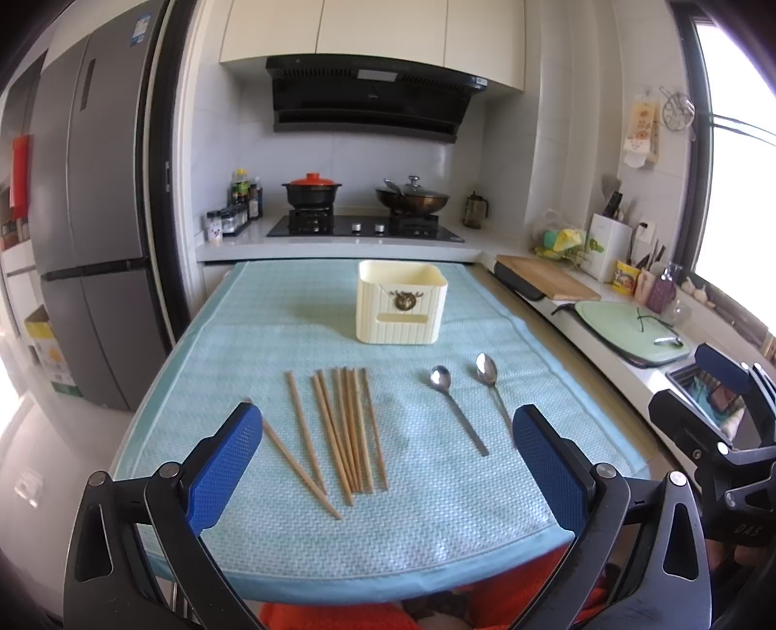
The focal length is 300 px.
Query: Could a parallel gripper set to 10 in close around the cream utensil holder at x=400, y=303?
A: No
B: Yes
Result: B: Yes
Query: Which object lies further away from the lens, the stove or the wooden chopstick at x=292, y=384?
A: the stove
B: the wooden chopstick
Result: A: the stove
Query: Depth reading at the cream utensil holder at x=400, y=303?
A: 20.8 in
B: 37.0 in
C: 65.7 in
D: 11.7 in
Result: A: 20.8 in
